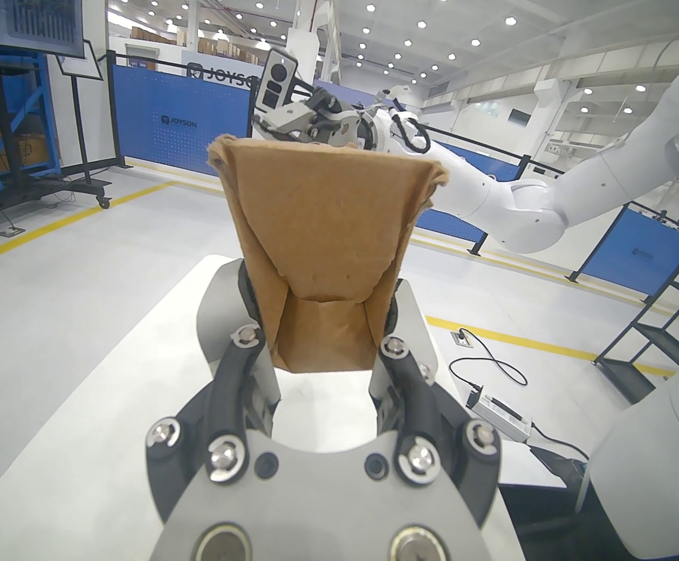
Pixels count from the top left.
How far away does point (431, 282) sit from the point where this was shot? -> 7.6 ft
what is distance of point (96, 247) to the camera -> 4.8 ft
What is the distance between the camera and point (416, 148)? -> 1.0 ft
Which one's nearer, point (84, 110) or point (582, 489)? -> Point (582, 489)
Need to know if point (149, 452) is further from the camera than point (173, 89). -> No
